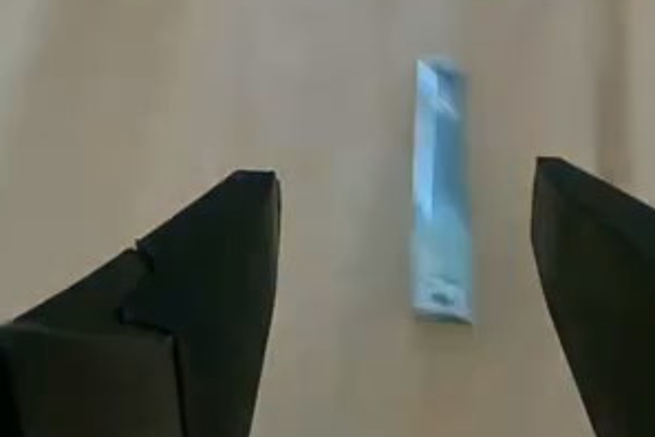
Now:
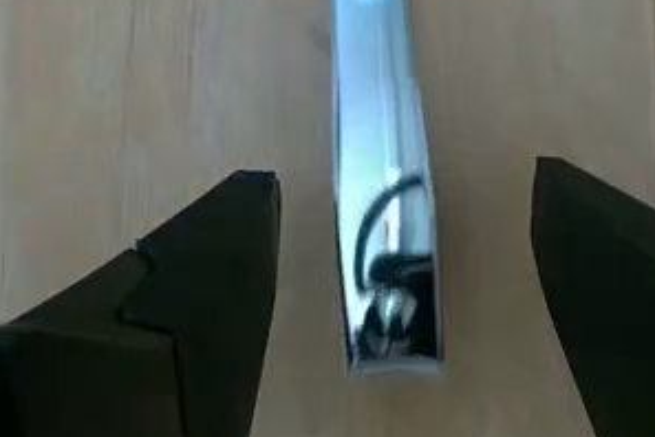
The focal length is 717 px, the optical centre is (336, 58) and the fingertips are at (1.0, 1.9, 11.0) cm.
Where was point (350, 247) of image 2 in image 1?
[418, 265]
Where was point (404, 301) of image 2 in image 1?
[456, 291]
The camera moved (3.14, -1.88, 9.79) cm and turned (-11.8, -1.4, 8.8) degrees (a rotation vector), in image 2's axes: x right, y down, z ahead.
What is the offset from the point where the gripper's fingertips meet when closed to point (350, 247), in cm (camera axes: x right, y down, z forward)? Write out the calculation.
Same point in image 1: (418, 265)
Lens distortion: small
Corrected for the turn = (418, 265) rotated by (11.8, 1.4, -8.8) degrees = (451, 97)
Parallax in y = 97 − 247 = -150 px
Pixels from centre = 97 − 58 = 39 px
Depth = (focal length × move down − pixels from centre × move ahead) / parallax = (717 × (-1.88) − 39 × 9.79) / (-150) = (-1347.96 − 381.81) / (-150) = -1729.77 / (-150) = 11.5 cm
Right of the camera = (x − centre x) × depth / focal length = (350 − 336) × 11.5 / 717 = 0.2 cm
Down from the camera = (y − centre y) × depth / focal length = (247 − 58) × 11.5 / 717 = 3.0 cm
From the fingertips = (right, down, depth) − fingertips = (0.2, 3.0, 11.5) − (1.0, 1.9, 11.0) = (-0.8, 1.1, 0.5) cm
Between the fingers? maybe
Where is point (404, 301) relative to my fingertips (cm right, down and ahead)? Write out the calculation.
Same point in image 1: (456, 291)
Lens distortion: small
Corrected for the turn = (456, 291) rotated by (11.8, 1.4, -8.8) degrees = (491, 116)
Parallax in y = 116 − 301 = -185 px
Pixels from centre = 116 − 58 = 58 px
Depth = (focal length × move down − pixels from centre × move ahead) / parallax = (717 × (-1.88) − 58 × 9.79) / (-185) = (-1347.96 − 567.82) / (-185) = -1915.78 / (-185) = 10.4 cm
Right of the camera = (x − centre x) × depth / focal length = (404 − 336) × 10.4 / 717 = 1.0 cm
Down from the camera = (y − centre y) × depth / focal length = (301 − 58) × 10.4 / 717 = 3.5 cm
From the fingertips = (right, down, depth) − fingertips = (1.0, 3.5, 10.4) − (1.0, 1.9, 11.0) = (0.0, 1.6, -0.6) cm
Between the fingers? maybe
